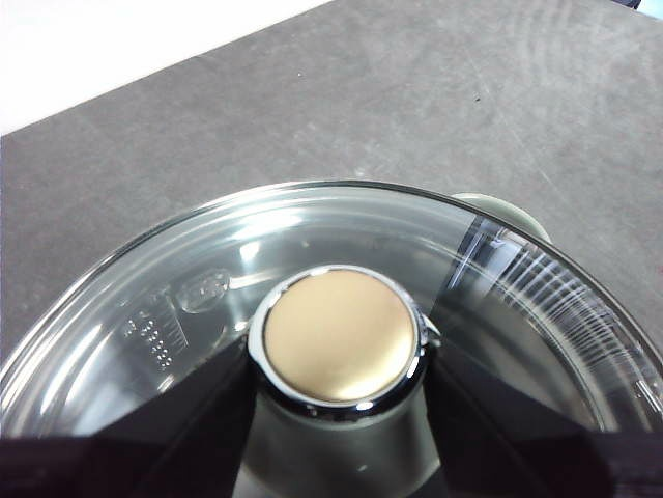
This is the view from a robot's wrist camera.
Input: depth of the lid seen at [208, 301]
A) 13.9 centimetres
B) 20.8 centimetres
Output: B
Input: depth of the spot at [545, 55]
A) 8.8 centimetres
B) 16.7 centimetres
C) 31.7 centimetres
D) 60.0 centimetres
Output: D
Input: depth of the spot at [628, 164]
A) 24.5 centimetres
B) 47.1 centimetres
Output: B
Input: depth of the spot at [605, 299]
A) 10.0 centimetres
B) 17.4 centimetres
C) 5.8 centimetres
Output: B
